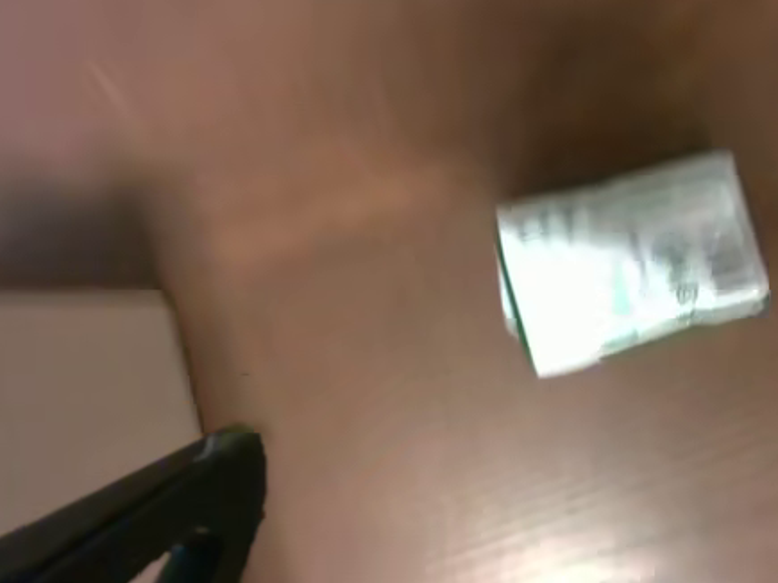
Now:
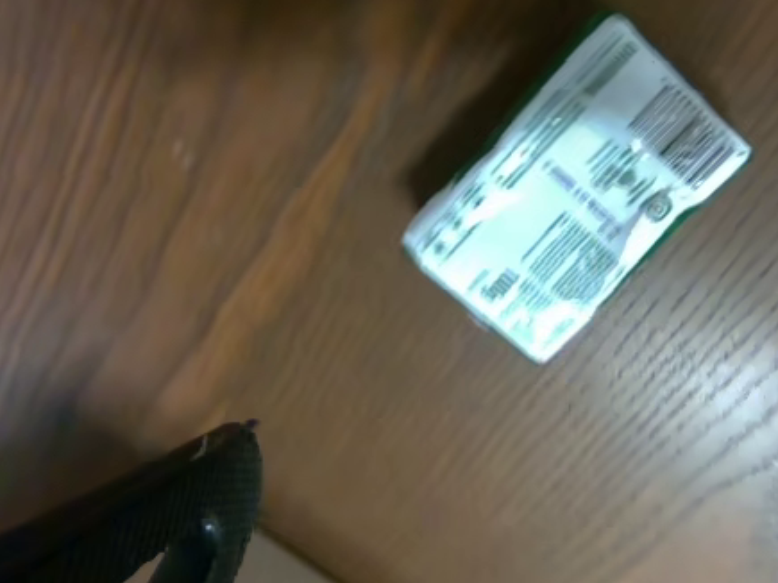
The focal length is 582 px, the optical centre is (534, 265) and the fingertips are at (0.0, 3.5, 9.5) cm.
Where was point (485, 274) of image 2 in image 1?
[541, 268]
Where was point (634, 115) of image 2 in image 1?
[705, 221]
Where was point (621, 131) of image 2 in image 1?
[691, 227]
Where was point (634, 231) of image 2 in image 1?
[659, 300]
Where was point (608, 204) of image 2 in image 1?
[652, 271]
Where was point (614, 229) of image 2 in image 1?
[647, 291]
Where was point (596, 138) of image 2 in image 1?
[672, 223]
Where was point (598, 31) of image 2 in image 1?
[713, 159]
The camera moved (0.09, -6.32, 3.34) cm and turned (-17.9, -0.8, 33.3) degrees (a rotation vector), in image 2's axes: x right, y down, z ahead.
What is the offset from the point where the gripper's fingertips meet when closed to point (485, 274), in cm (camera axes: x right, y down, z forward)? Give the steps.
In image 1: (541, 268)
Lens distortion: small
Without the rotation = (541, 268) rotated by (17.9, 0.8, -33.3) degrees = (496, 84)
Shift in y = 84 − 274 = -190 px
Pixels from centre = 84 − 265 = -181 px
Depth = (focal length × move down − pixels from centre × move ahead) ÷ shift = (582 × (-6.32) − (-181) × 3.34) ÷ (-190) = (-3678.24 − (-604.54)) ÷ (-190) = -3073.7 ÷ (-190) = 16.2 cm
Right of the camera = (x − centre x) × depth ÷ focal length = (485 − 534) × 16.2 ÷ 582 = -1.4 cm
Down from the camera = (y − centre y) × depth ÷ focal length = (274 − 265) × 16.2 ÷ 582 = 0.3 cm
Offset = (right, down, depth) − fingertips = (-1.4, 0.3, 16.2) − (0.0, 3.5, 9.5) = (-1.4, -3.2, 6.7) cm
Would the fingertips close on that exact spot? no
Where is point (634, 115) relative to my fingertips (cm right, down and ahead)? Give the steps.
In image 1: (705, 221)
Lens distortion: small
Without the rotation = (705, 221) rotated by (17.9, 0.8, -33.3) degrees = (618, -65)
Shift in y = -65 − 115 = -180 px
Pixels from centre = -65 − 265 = -330 px
Depth = (focal length × move down − pixels from centre × move ahead) ÷ shift = (582 × (-6.32) − (-330) × 3.34) ÷ (-180) = (-3678.24 − (-1102.2)) ÷ (-180) = -2576.04 ÷ (-180) = 14.3 cm
Right of the camera = (x − centre x) × depth ÷ focal length = (634 − 534) × 14.3 ÷ 582 = 2.5 cm
Down from the camera = (y − centre y) × depth ÷ focal length = (115 − 265) × 14.3 ÷ 582 = -3.7 cm
Offset = (right, down, depth) − fingertips = (2.5, -3.7, 14.3) − (0.0, 3.5, 9.5) = (2.5, -7.2, 4.8) cm
Would the fingertips close on that exact spot? no
